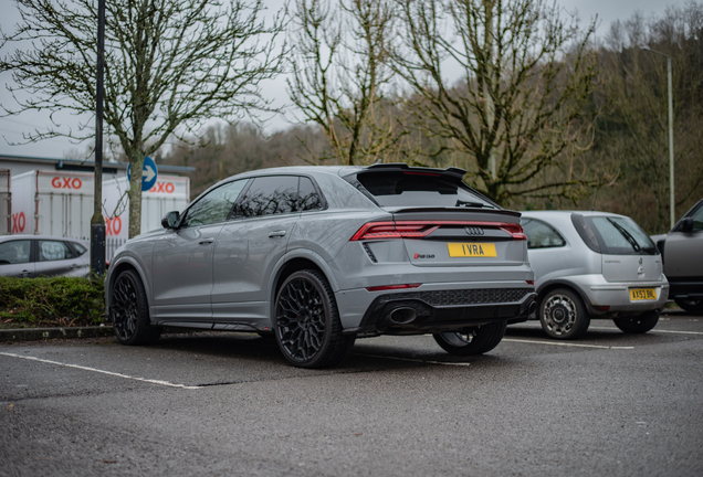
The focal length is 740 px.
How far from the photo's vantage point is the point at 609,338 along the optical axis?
888 centimetres

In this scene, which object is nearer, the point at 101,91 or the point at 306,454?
the point at 306,454

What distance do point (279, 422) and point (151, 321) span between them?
13.6 ft

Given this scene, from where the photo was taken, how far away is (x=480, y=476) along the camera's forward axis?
313cm

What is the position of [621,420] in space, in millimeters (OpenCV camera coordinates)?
(1518, 1022, 4152)

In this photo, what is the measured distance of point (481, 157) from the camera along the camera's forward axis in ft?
61.9

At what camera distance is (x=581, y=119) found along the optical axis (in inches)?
1471

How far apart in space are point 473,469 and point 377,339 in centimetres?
579

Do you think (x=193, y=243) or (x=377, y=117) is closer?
(x=193, y=243)

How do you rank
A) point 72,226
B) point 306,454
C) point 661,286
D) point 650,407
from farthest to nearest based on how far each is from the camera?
point 72,226 → point 661,286 → point 650,407 → point 306,454

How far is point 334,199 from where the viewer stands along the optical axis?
6137 millimetres

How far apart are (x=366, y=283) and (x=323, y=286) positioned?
0.46m

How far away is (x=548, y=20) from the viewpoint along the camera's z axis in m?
18.0

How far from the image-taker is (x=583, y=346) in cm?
803

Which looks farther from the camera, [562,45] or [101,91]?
[562,45]

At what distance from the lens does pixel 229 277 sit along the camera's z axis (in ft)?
22.5

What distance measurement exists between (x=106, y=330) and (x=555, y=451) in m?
7.15

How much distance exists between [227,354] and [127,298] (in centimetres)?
165

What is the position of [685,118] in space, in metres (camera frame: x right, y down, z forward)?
(14.65, -5.25, 32.38)

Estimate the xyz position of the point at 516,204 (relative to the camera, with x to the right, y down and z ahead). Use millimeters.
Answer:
(8140, -1661, 36406)

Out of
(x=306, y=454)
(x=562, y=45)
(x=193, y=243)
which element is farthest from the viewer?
(x=562, y=45)

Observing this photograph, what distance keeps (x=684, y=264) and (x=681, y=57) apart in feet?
76.1

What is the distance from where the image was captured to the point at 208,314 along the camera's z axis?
7.10 metres
